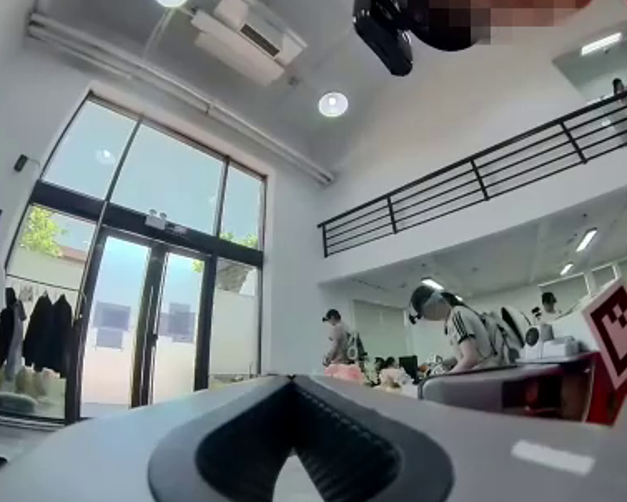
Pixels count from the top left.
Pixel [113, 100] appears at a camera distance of 2.7 m.
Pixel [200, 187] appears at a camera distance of 3.7 m.
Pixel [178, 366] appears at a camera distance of 2.7 m.
